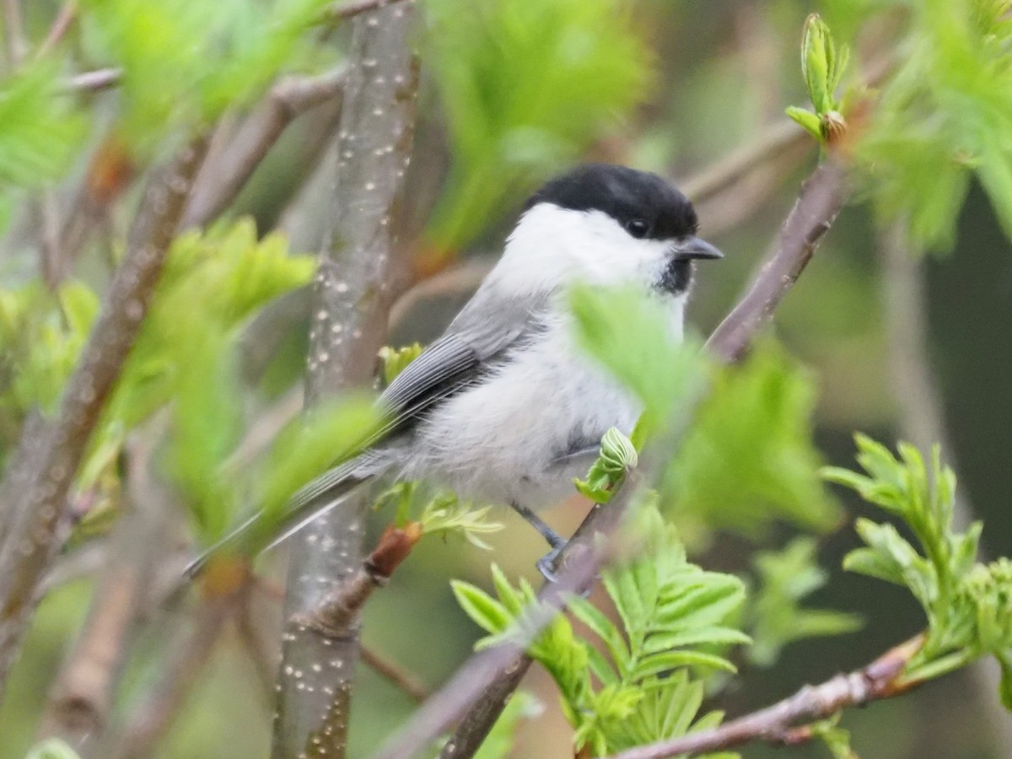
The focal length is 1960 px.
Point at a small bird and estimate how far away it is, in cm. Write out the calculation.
Location: (527, 354)
Endpoints: (191, 573), (673, 188)
Span in pixels = √((673 − 191)² + (573 − 188)²) = 617 px
Actual span ≈ 10.8 cm
Depth = focal length × actual span / span in pixels = 1960 × 10.8 / 617 = 34.3 cm
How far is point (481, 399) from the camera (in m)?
0.341
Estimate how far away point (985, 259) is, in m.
0.445
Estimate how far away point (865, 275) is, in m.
0.443
